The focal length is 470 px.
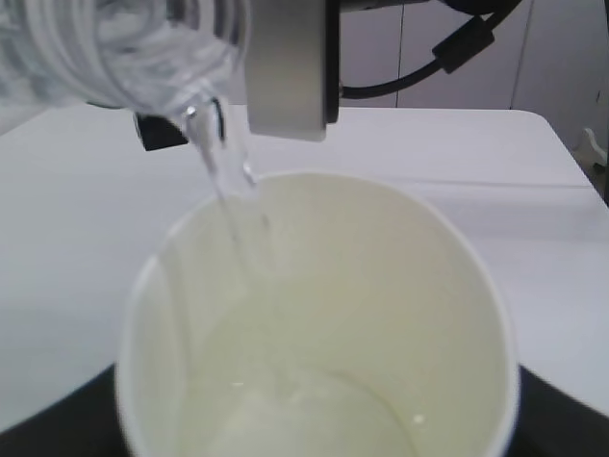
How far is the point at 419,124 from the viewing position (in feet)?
1.590

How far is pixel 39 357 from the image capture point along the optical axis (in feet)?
0.797

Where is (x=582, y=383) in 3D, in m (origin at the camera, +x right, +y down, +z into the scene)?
(0.125, 0.069, 0.216)

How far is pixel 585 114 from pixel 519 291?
1.310 m

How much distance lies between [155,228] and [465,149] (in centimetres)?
27.7

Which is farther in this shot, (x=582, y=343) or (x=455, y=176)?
(x=455, y=176)

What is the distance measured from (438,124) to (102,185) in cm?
32.5

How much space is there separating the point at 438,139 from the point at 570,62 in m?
1.044

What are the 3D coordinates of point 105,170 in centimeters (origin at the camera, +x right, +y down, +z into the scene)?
(-17.7, -5.1, 42.2)

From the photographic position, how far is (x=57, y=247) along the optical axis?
1.065 ft

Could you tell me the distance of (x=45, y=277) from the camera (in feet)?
0.977

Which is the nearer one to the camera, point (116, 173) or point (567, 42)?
point (116, 173)

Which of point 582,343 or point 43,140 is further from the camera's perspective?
point 43,140

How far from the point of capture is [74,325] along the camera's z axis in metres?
0.261

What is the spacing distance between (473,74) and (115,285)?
1.211 m

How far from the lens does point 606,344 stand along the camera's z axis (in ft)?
0.768

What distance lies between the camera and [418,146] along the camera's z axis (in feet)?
1.442

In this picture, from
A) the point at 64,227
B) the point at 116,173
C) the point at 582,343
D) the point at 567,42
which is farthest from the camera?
the point at 567,42

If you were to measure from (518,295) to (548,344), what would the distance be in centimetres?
3.6

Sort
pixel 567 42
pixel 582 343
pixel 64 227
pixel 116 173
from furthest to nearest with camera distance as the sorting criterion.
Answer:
1. pixel 567 42
2. pixel 116 173
3. pixel 64 227
4. pixel 582 343

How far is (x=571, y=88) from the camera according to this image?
50.73 inches

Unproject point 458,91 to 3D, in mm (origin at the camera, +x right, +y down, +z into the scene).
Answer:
(419, -373, 1285)

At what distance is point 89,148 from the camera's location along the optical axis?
1.533 ft
